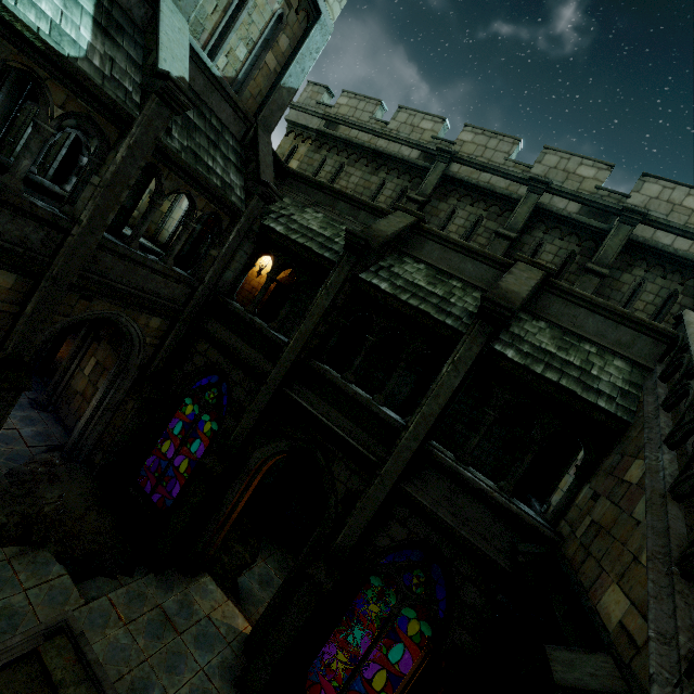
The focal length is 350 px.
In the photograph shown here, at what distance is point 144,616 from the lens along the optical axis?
740 cm

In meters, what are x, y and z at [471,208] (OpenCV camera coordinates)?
(4.49, -5.00, 12.54)

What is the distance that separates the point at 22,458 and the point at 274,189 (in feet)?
31.5

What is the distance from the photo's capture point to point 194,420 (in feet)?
31.6

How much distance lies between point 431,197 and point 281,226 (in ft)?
21.3

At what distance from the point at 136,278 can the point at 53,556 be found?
20.6ft

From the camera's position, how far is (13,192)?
5.83 metres

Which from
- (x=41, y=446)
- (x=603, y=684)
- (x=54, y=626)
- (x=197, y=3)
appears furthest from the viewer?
(x=41, y=446)

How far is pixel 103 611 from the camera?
7.04 m

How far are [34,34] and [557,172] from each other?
522 inches

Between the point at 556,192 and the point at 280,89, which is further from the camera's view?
the point at 556,192

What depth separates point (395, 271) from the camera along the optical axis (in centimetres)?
885

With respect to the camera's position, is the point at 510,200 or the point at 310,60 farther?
the point at 510,200

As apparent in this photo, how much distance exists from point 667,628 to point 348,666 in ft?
33.8

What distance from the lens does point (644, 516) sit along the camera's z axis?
4.22 meters

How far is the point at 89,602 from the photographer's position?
711 cm

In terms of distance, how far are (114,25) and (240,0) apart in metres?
3.63

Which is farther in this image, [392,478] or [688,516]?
[392,478]

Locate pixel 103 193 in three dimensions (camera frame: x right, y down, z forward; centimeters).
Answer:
(-465, -293, 663)

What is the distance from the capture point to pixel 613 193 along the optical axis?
10.8m

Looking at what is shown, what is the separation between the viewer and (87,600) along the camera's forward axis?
7117 mm

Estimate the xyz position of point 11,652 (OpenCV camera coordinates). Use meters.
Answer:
(-5.58, 5.08, 5.77)

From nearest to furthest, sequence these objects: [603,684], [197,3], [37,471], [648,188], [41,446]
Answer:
[603,684]
[197,3]
[37,471]
[41,446]
[648,188]
